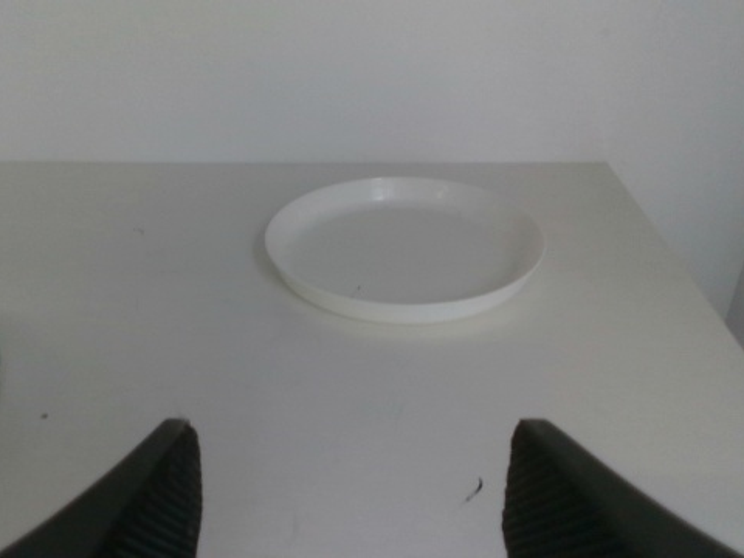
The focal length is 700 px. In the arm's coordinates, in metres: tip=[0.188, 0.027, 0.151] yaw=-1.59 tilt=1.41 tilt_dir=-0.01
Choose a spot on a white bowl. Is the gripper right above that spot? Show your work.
White bowl: at (405, 247)
Spot straight below the gripper: below the picture
Offset right in the picture ≈ 0.046 m
Offset up in the picture ≈ 0.349 m
Picture right, in the arm's axes = (cos(yaw), sin(yaw)) = (cos(-1.59), sin(-1.59)) = (-0.019, -1.000)
Picture up, in the arm's axes = (-sin(yaw), cos(yaw)) = (1.000, -0.019)
Move = offset right × picture right + offset up × picture up = 0.046 × (-0.019, -1.000) + 0.349 × (1.000, -0.019) = (0.348, -0.053) m
Goal = tip + move = (0.188, 0.027) + (0.348, -0.053) = (0.536, -0.026) m
Distance to move = √(0.348² + (-0.053)²) = 0.352 m
Lined up (within 0.02 m)? 0.352 ≥ 0.02, so no
